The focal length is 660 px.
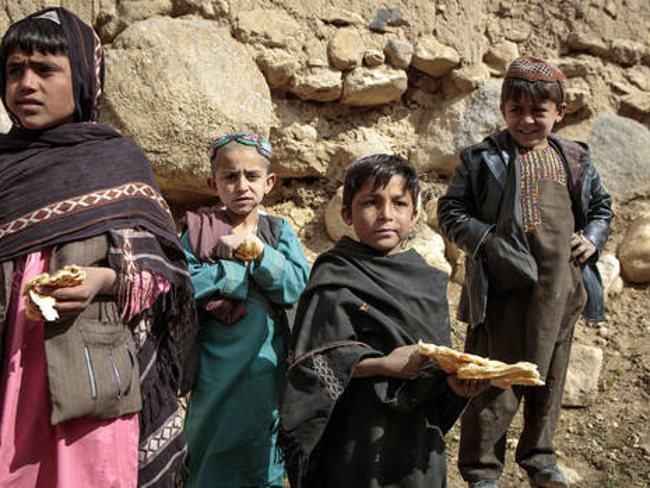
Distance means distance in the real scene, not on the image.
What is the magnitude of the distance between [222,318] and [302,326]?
0.40 metres

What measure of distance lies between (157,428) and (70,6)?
2.99 meters

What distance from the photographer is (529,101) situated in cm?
276

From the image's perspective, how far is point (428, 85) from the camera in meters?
4.93

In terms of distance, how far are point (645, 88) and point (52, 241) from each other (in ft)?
17.3

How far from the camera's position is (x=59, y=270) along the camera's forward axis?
1626 mm

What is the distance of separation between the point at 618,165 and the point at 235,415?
399cm

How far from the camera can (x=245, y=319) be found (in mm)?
2403

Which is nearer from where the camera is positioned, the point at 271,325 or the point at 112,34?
the point at 271,325

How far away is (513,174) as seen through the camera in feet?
9.06

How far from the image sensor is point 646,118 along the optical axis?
5658mm

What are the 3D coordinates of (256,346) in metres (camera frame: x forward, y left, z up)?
(2.40, 0.25, -0.37)

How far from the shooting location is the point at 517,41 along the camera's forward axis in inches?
206

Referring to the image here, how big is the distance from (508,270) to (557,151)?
591 millimetres

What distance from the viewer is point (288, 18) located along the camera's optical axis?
14.3 feet

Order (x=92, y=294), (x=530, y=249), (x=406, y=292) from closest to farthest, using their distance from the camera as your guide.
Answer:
(x=92, y=294)
(x=406, y=292)
(x=530, y=249)

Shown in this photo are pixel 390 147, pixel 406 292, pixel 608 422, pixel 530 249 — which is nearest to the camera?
pixel 406 292

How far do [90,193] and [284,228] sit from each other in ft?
3.17

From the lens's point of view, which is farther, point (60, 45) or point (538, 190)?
point (538, 190)

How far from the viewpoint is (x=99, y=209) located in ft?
5.82

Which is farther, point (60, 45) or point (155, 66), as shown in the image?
point (155, 66)

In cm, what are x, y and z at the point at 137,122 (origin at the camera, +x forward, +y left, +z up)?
(380, 109, 71)

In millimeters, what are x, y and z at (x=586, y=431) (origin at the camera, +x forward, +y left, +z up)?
(3729, -1442, -1035)
